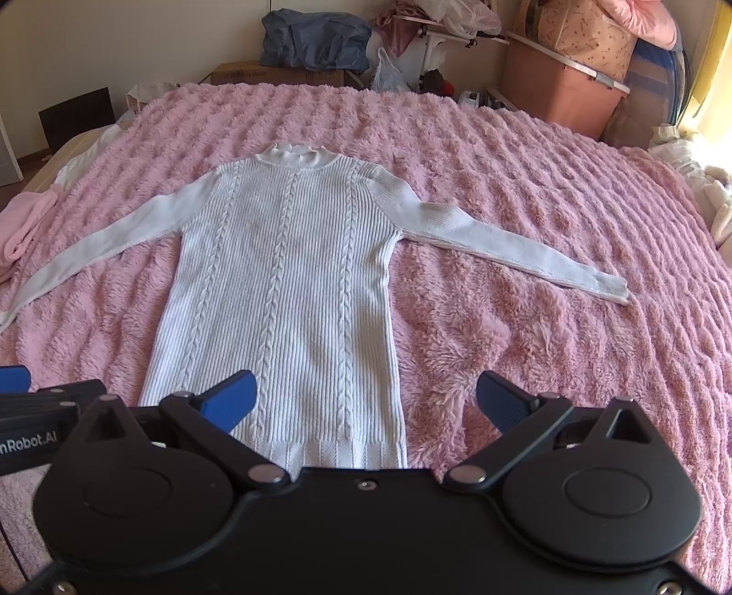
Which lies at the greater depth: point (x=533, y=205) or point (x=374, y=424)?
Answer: point (x=533, y=205)
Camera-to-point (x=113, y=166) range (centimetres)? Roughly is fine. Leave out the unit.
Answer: 57
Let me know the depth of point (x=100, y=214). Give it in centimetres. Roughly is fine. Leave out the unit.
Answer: 48
